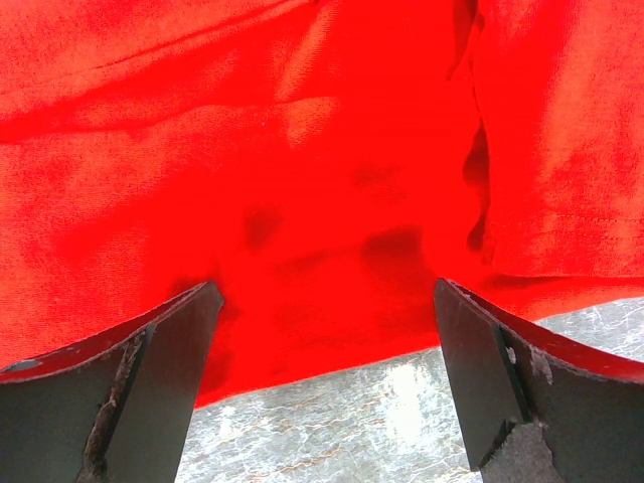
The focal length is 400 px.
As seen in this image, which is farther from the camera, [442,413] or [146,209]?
[442,413]

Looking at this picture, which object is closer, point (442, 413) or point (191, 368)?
point (191, 368)

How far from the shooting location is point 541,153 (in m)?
0.14

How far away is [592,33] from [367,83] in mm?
76

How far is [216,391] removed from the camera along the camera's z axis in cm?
15.2

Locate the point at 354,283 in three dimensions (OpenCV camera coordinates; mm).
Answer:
(10, 15, 149)

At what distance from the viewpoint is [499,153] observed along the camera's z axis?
13.9 centimetres

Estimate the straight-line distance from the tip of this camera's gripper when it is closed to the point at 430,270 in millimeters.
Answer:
41

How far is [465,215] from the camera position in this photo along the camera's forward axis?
14.6 cm

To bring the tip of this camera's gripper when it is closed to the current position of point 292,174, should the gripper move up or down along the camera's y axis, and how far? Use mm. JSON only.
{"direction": "up", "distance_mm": 43}

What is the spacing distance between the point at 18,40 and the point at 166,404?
0.429 feet

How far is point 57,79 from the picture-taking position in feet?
0.44

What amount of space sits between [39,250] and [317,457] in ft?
0.44

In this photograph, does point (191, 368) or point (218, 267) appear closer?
point (191, 368)

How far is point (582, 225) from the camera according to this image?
0.14 meters

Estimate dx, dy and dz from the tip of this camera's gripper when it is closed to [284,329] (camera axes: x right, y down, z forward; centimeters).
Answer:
(-1.5, 1.4, 0.1)

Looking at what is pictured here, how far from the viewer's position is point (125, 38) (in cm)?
13.3

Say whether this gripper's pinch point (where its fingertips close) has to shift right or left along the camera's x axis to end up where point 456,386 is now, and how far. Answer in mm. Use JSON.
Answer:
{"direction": "right", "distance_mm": 43}

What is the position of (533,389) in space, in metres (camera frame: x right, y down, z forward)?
(0.041, 0.029, 0.077)

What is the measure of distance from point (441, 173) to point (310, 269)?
6.0 centimetres

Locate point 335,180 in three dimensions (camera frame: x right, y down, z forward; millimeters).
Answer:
(3, -23, 144)

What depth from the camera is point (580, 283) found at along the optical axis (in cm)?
15.0

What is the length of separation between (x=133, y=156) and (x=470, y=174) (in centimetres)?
12.2

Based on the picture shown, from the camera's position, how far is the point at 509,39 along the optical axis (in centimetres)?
13.2

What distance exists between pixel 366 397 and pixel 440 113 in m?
0.12
